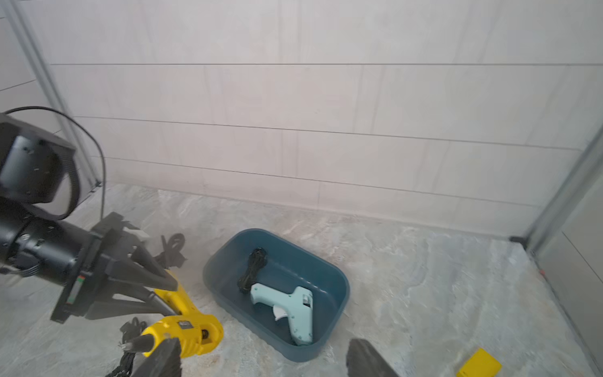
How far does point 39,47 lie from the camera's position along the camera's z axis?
2.010 ft

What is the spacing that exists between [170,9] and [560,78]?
0.721 metres

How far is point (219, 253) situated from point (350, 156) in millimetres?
357

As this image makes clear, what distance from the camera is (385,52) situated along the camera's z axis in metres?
0.532

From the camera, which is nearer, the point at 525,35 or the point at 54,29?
the point at 525,35

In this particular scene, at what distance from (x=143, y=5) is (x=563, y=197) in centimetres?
91.0

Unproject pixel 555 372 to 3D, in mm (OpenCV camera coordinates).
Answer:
(366, 250, 448)

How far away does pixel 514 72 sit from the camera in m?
0.533

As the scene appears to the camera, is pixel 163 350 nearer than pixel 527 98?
Yes

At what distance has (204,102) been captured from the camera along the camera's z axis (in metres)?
0.624

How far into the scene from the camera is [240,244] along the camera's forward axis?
0.558m

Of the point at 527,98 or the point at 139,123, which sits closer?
the point at 527,98

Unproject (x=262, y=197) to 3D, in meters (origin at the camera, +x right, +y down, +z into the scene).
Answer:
(-0.112, 0.025, 0.738)

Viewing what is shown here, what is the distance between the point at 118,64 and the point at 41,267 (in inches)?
22.09

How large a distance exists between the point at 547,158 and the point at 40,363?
3.192 ft

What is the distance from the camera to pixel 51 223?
233mm

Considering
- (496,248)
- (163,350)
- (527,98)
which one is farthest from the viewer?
(496,248)

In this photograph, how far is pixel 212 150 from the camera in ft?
2.258

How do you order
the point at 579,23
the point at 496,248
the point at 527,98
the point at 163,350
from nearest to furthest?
the point at 163,350
the point at 579,23
the point at 527,98
the point at 496,248

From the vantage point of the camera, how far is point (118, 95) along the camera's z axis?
2.131 ft

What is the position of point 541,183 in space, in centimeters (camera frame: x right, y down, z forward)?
(47.1, -0.9, 61.6)

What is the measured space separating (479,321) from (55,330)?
748 millimetres

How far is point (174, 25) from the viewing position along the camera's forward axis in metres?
0.546
